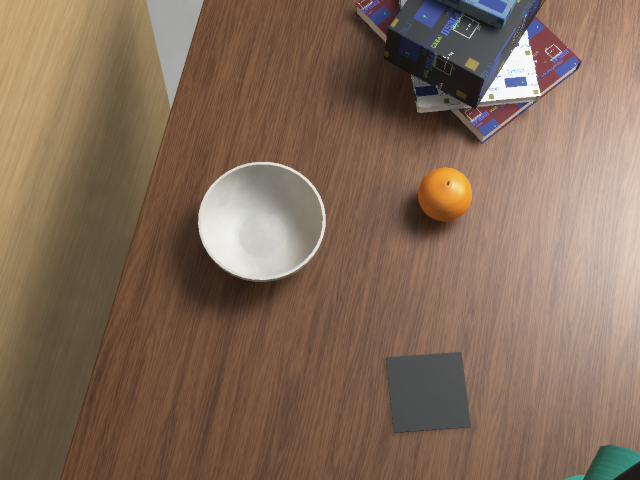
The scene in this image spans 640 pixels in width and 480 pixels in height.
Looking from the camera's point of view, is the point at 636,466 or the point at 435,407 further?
the point at 435,407

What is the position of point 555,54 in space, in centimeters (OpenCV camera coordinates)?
(27.8, -21.9, 136.6)

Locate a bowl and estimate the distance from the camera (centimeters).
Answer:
(261, 221), 130.2 centimeters

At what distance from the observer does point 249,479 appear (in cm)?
120.2

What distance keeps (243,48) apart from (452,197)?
1.062 ft

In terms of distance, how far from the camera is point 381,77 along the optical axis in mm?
1375

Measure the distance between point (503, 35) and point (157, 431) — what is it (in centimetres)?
57.2

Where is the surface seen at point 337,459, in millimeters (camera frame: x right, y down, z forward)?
(18, 230, 1211)

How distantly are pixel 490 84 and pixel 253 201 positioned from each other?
0.996ft

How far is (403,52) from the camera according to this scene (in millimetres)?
1306

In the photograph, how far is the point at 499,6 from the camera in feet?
4.158

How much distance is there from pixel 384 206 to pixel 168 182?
24.8 cm

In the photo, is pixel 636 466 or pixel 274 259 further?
pixel 274 259

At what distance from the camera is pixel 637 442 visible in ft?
4.011

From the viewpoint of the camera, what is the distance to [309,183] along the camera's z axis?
126.9 centimetres

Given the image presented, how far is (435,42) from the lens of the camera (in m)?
1.274

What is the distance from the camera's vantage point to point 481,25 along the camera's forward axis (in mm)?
1283

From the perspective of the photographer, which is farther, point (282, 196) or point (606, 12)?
point (606, 12)
